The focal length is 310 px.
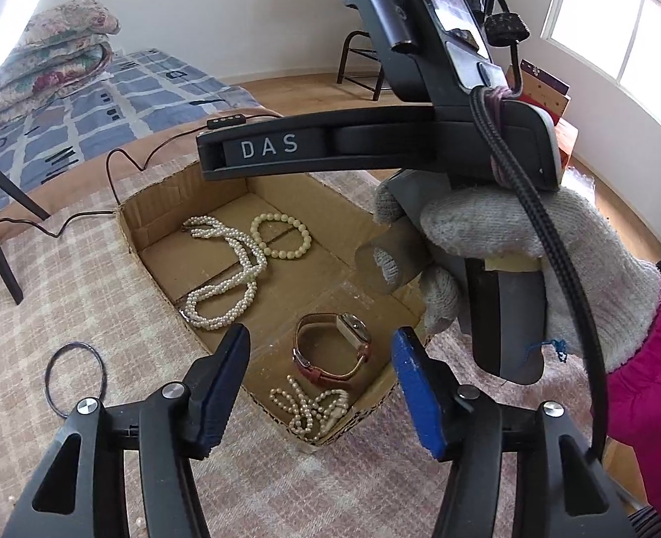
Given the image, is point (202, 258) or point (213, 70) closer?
point (202, 258)

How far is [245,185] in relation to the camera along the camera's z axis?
1.118 ft

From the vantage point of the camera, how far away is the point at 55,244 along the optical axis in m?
0.251

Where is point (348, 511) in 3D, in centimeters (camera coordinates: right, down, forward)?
(1.5, 17.3, 16.7)

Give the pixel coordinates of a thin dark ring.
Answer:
[75,380]

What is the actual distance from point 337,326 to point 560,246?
0.646 feet

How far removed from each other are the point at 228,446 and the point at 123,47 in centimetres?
159.5

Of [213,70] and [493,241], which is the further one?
[213,70]

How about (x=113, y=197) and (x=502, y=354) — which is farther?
(x=113, y=197)

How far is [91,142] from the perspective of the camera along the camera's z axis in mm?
416

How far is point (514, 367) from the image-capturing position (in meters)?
0.119

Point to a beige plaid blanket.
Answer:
(28, 333)

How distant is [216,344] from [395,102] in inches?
72.40

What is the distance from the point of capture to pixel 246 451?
7.28 inches

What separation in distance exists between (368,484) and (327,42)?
2202 mm

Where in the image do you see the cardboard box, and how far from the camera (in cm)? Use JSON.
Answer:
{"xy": [139, 233], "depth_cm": 25.8}

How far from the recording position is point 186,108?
20.81 inches

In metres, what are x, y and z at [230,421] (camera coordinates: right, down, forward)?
(-0.072, 0.112, 0.196)

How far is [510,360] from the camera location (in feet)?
0.387

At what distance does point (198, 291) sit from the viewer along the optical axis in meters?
0.246
